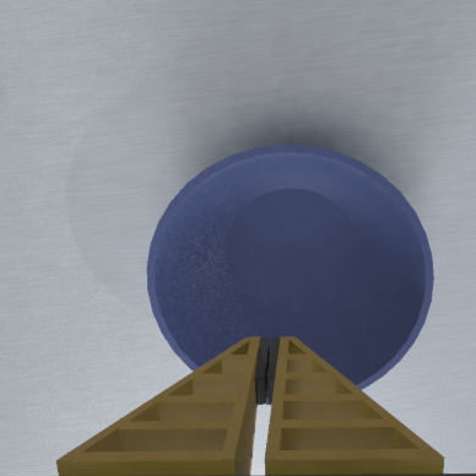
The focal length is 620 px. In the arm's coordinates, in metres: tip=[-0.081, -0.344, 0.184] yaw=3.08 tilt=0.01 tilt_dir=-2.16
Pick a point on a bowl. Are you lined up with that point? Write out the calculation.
Bowl: at (292, 260)
Spot straight below the gripper: (282, 230)
Gap right in the picture ≈ 0.004 m
Gap up in the picture ≈ -0.014 m
Picture right, in the arm's axes = (cos(yaw), sin(yaw)) = (cos(3.08), sin(3.08)) = (-0.998, 0.062)
Picture up, in the arm's axes = (-sin(yaw), cos(yaw)) = (-0.062, -0.998)
Move = gap right × picture right + gap up × picture up = 0.004 × (-0.998, 0.062) + (-0.014) × (-0.062, -0.998) = (-0.003, 0.014) m
Goal = tip + move = (-0.081, -0.344) + (-0.003, 0.014) = (-0.084, -0.330) m
Length of the move = √((-0.003)² + 0.014²) = 0.014 m
Lined up (within 0.02 m)? 0.014 < 0.02, so yes
